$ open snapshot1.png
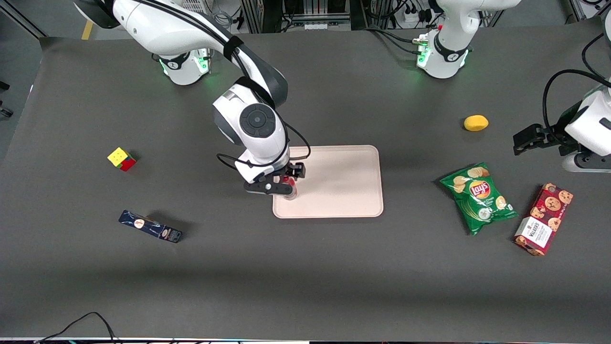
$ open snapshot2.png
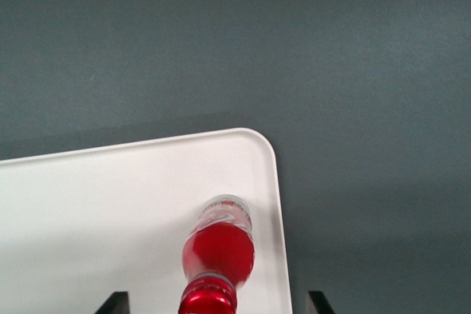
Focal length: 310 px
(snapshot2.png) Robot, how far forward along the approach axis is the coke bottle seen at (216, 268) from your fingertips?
0.034 meters
